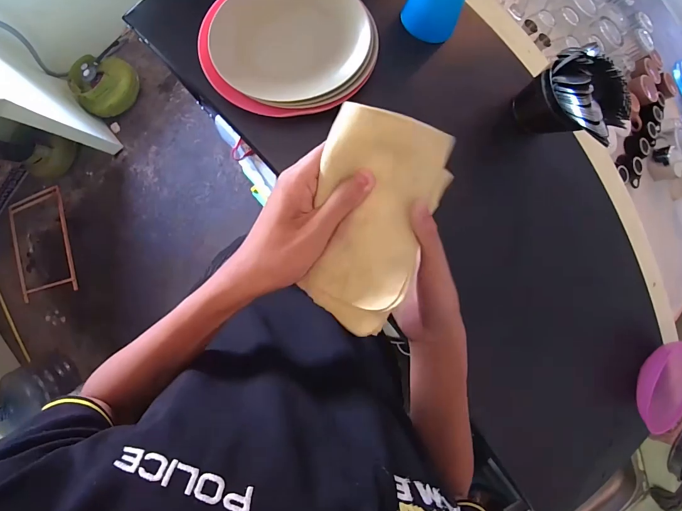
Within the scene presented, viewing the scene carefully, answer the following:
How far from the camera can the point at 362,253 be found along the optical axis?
0.300 meters

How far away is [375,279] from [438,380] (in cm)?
14.3

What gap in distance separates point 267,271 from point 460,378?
8.78 inches

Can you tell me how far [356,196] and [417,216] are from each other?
51 millimetres

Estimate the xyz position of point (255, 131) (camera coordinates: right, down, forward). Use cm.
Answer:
(-10.0, -15.5, 45.3)

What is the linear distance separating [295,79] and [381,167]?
8.02 inches

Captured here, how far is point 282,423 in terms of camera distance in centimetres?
24.5

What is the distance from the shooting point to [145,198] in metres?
1.447

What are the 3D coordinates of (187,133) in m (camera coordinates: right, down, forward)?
(-0.605, -0.514, 1.433)

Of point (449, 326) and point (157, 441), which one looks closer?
point (157, 441)

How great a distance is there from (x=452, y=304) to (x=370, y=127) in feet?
0.571

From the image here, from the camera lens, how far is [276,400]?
10.95 inches

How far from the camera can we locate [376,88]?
48.9 cm

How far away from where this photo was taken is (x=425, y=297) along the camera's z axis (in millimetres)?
333

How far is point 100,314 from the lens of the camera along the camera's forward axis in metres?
1.516

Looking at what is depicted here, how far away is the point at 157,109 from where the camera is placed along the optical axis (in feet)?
4.575

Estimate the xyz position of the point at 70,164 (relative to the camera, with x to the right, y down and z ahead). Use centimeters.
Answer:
(-117.1, -44.7, 137.6)

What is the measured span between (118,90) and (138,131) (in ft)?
0.731

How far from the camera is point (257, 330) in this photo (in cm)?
40.6
